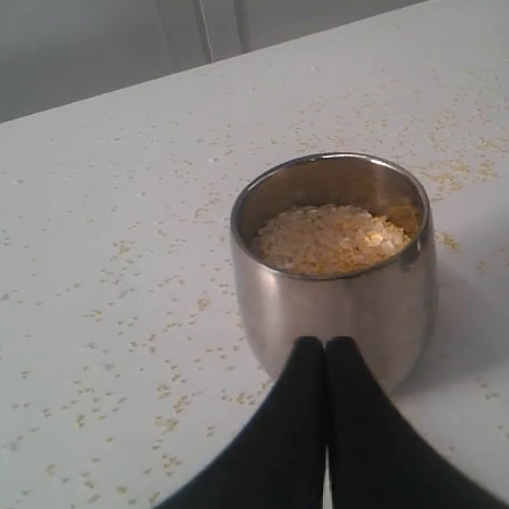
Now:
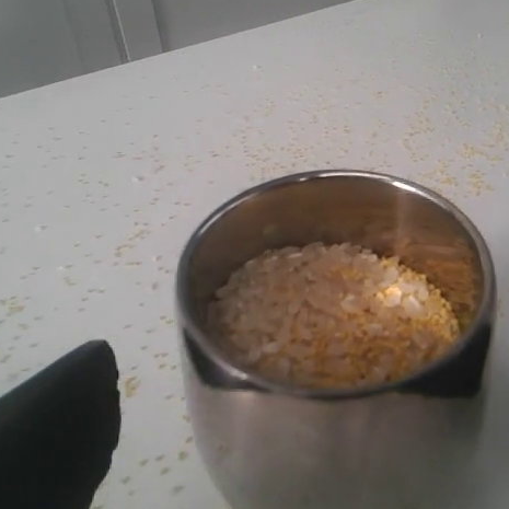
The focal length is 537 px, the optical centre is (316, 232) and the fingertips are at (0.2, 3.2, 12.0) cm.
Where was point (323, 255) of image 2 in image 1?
[333, 212]
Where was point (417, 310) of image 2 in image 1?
[391, 249]
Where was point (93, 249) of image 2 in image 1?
[179, 210]
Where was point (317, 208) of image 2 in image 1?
[330, 179]
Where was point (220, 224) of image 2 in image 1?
[262, 185]
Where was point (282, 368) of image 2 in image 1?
[294, 273]
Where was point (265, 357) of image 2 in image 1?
[284, 269]
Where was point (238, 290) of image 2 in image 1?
[272, 230]
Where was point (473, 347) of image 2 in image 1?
[409, 249]
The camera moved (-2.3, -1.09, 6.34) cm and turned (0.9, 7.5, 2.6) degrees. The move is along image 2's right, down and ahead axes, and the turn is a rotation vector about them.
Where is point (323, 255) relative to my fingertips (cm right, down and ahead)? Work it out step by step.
Match in image 1: (333, 212)
Lens distortion: small
With the camera's turn undone = (333, 212) rotated by (-0.9, -7.5, -2.6) degrees = (262, 221)
Disparity in x = 262 - 323 = -61 px
Pixels from centre = 262 - 316 = -54 px
Depth = (focal length * move right - pixels from centre * move ahead) / disparity = (537 * (-2.3) - (-54) * 6.34) / (-61) = (-1235.1 - (-342.36)) / (-61) = -892.74 / (-61) = 14.6 cm
Right of the camera = (x - centre x) * depth / focal length = (323 - 316) * 14.6 / 537 = 0.2 cm
Down from the camera = (y - centre y) * depth / focal length = (255 - 232) * 14.6 / 537 = 0.6 cm
From the fingertips = (right, down, depth) - fingertips = (0.2, 0.6, 14.6) - (0.2, 3.2, 12.0) = (0.0, -2.6, 2.6) cm
Would the fingertips close on that exact spot? no
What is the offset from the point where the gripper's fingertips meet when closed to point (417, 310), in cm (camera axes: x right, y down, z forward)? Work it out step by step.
Match in image 1: (391, 249)
Lens distortion: small
With the camera's turn undone = (391, 249) rotated by (-0.9, -7.5, -2.6) degrees = (321, 255)
Disparity in x = 321 - 417 = -96 px
Pixels from centre = 321 - 316 = 5 px
Depth = (focal length * move right - pixels from centre * move ahead) / disparity = (537 * (-2.3) - 5 * 6.34) / (-96) = (-1235.1 - 31.7) / (-96) = -1266.8 / (-96) = 13.2 cm
Right of the camera = (x - centre x) * depth / focal length = (417 - 316) * 13.2 / 537 = 2.5 cm
Down from the camera = (y - centre y) * depth / focal length = (310 - 232) * 13.2 / 537 = 1.9 cm
From the fingertips = (right, down, depth) - fingertips = (2.5, 1.9, 13.2) - (0.2, 3.2, 12.0) = (2.3, -1.3, 1.2) cm
Would the fingertips close on that exact spot? no
